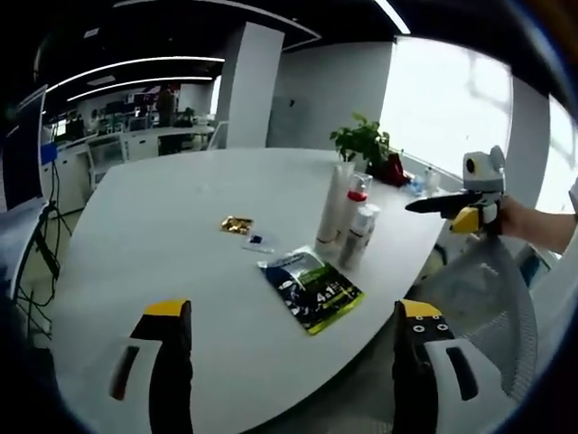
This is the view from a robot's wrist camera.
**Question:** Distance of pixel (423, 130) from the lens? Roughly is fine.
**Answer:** 1.8 m

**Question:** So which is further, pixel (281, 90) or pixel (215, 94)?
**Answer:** pixel (215, 94)

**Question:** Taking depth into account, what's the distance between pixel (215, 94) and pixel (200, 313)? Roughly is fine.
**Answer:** 5.6 m

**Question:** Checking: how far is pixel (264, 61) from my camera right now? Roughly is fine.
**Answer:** 2.2 m

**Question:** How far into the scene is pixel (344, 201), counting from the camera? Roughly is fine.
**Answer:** 0.3 m

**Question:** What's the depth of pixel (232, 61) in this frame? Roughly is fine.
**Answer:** 2.1 m

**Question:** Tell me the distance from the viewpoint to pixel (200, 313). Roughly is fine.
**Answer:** 0.2 m

